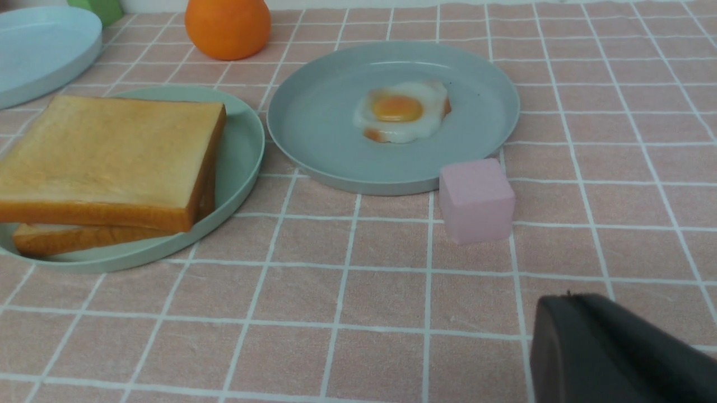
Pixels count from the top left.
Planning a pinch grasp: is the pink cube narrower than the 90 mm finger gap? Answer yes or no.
Yes
